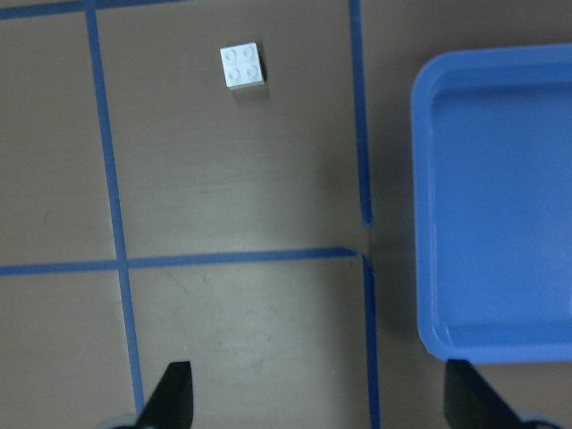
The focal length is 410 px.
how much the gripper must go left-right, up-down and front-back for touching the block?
left by 2.1 inches, then up by 6.7 inches, then forward by 8.6 inches
